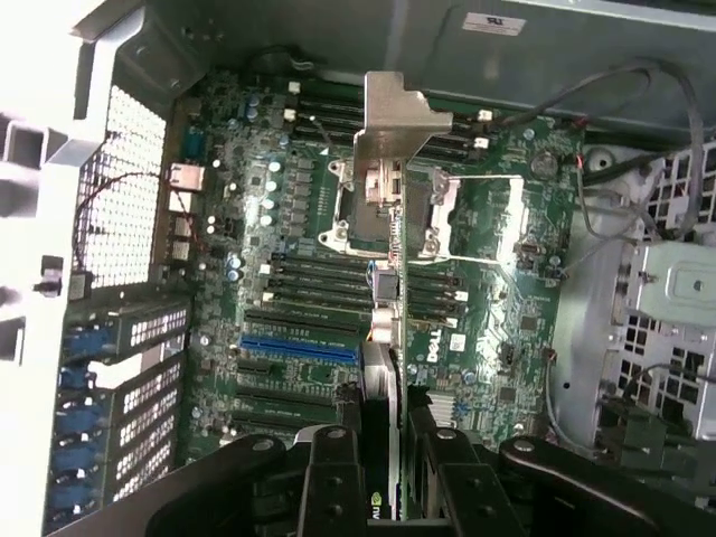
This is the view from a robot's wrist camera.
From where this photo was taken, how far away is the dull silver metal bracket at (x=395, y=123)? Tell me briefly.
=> 118mm or so.
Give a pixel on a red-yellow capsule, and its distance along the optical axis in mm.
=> This image doesn't seem to have a red-yellow capsule in it.
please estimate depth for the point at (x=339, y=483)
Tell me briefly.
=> Its depth is about 84mm.
